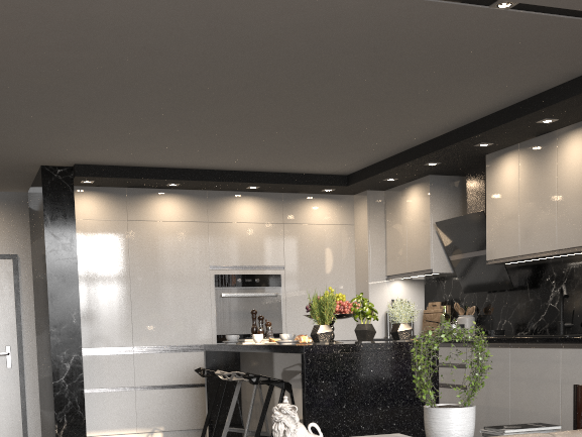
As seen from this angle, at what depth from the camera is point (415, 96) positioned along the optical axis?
5.71 meters

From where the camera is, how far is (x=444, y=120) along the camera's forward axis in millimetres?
6361

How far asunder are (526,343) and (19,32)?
12.3 ft

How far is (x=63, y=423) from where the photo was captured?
7.28 meters

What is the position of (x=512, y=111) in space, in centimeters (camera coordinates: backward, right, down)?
(-597, 143, -66)

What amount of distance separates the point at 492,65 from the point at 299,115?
1452 mm

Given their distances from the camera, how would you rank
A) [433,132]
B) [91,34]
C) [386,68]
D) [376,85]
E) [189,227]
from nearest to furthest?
[91,34], [386,68], [376,85], [433,132], [189,227]

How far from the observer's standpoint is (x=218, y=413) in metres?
6.47

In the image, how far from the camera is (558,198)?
244 inches

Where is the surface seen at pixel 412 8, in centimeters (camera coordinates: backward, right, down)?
(-424, 54, -91)

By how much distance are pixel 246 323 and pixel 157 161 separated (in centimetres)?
175

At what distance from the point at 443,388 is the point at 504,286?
0.96 metres

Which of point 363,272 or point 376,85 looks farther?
point 363,272

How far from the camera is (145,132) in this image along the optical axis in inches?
255

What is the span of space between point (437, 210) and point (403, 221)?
1.60 feet

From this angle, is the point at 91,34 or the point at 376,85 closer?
the point at 91,34

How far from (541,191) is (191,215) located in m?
3.27

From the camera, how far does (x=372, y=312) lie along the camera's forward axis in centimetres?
547

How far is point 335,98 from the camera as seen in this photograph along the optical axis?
18.7ft

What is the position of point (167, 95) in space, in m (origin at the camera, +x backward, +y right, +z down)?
(-5.54, -0.73, -0.70)

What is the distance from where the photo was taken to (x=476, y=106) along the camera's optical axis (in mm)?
5998

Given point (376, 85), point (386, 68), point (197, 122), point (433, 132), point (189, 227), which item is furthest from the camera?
point (189, 227)

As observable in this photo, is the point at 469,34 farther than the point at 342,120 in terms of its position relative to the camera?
No
